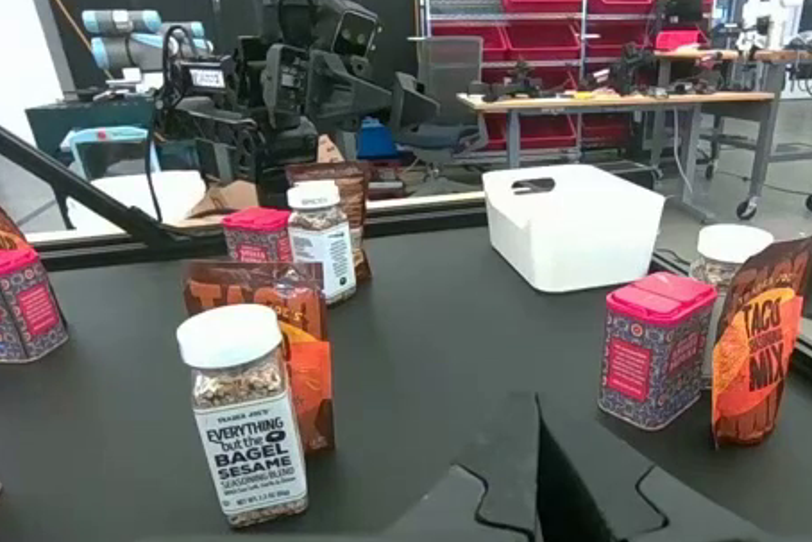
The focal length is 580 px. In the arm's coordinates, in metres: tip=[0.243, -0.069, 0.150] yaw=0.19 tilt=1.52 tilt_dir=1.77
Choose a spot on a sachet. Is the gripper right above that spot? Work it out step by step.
Sachet: pixel (766, 340)
Where the gripper would land: below the image
Gap right in the image: about 0.150 m
Gap up in the image: about 0.209 m
Image right, in the arm's axes = (cos(yaw), sin(yaw)) = (cos(0.19), sin(0.19)) = (0.982, 0.189)
Image up, in the arm's axes = (-sin(yaw), cos(yaw)) = (-0.189, 0.982)
Move = gap right * image right + gap up * image up = 0.150 * (0.982, 0.189) + 0.209 * (-0.189, 0.982) = (0.108, 0.234) m
Target = tip + move = (0.243, -0.069) + (0.108, 0.234) = (0.351, 0.165) m
Length of the move = sqrt(0.108^2 + 0.234^2) = 0.258 m
Lined up (within 0.02 m)? 0.258 >= 0.02, so no
